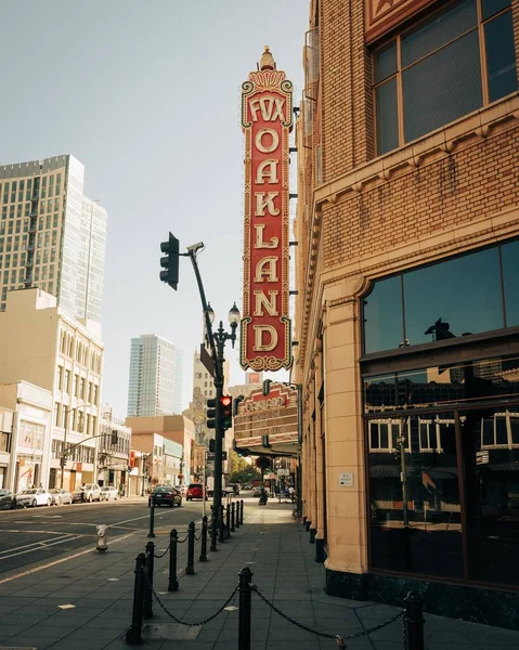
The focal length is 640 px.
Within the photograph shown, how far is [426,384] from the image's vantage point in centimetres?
1015

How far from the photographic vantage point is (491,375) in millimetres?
9234

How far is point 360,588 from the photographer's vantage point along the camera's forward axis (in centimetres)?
1024

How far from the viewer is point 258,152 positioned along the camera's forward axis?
20.1 metres

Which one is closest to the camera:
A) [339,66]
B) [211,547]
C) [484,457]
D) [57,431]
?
[484,457]

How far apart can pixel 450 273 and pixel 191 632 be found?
6480 mm

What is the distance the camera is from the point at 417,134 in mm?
11273

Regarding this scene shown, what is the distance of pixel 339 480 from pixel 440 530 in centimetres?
199

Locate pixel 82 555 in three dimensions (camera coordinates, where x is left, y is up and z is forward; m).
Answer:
(4.68, -6.10, 16.89)

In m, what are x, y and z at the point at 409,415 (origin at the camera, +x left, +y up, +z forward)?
(-2.42, -1.46, 10.32)

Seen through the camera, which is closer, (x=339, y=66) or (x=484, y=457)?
(x=484, y=457)

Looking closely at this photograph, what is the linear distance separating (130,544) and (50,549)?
2601 mm

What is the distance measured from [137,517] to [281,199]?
2088 cm

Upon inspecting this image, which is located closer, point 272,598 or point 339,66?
point 272,598

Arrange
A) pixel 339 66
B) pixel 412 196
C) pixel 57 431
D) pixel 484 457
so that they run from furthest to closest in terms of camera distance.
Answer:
pixel 57 431, pixel 339 66, pixel 412 196, pixel 484 457

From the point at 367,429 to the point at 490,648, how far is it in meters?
4.00

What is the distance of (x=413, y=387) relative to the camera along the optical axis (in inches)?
408

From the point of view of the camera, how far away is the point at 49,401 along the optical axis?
69.3 meters

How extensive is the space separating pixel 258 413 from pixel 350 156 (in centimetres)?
3395

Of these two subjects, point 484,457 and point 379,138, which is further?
point 379,138

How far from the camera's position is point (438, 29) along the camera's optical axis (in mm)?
11180

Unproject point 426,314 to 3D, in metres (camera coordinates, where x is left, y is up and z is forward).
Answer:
(-2.72, 0.17, 10.38)

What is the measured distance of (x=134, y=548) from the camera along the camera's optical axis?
60.7 feet
